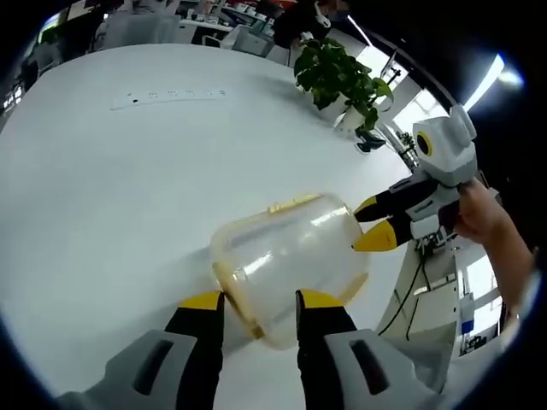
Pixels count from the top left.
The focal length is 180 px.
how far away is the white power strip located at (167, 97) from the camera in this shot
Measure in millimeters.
approximately 273 mm
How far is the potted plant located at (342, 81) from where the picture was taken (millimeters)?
approximately 437 mm
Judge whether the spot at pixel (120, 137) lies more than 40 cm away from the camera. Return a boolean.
false
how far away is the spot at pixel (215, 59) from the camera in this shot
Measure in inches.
approximately 19.2 in
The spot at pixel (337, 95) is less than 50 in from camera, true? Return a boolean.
true
